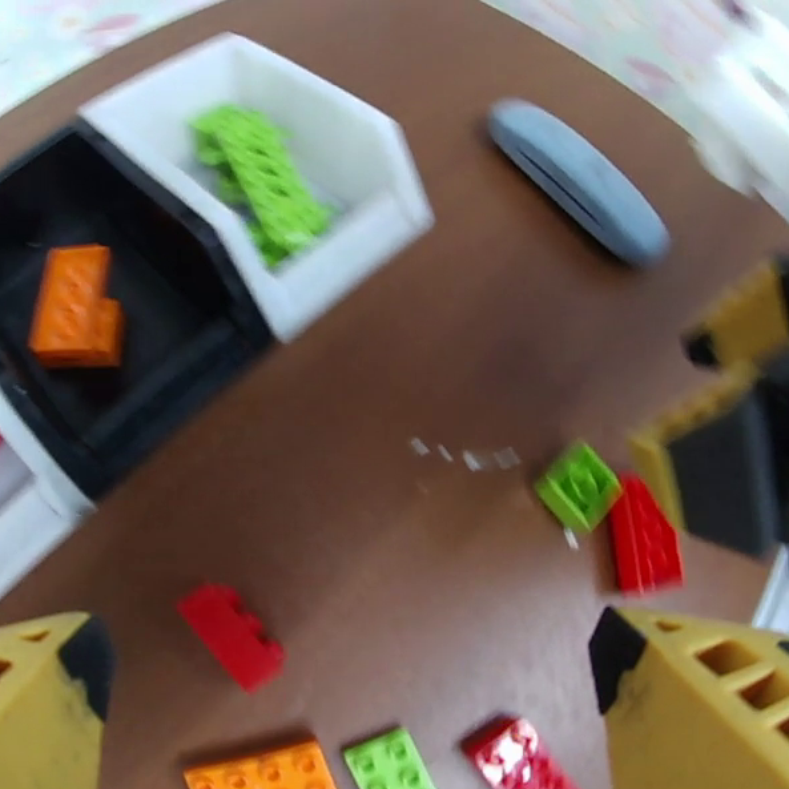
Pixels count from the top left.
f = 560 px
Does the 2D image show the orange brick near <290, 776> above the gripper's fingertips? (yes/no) No.
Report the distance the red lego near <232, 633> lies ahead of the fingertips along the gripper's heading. 8.5 centimetres ahead.
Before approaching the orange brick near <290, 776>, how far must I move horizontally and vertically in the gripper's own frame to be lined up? It's 2.3 centimetres to the left and 15.9 centimetres down.
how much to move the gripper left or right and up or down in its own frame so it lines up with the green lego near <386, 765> The sideways and vertical offset from the gripper's axis to the green lego near <386, 765> is 2.0 centimetres to the right and 16.7 centimetres down.
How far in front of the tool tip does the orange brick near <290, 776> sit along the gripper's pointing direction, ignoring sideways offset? Close to 3.9 centimetres.
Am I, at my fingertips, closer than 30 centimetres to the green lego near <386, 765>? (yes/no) yes
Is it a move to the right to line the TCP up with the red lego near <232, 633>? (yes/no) no
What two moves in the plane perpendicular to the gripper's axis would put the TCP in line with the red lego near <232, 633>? The alignment correction needed for the red lego near <232, 633> in the gripper's own frame is 4.6 centimetres to the left and 10.6 centimetres down.
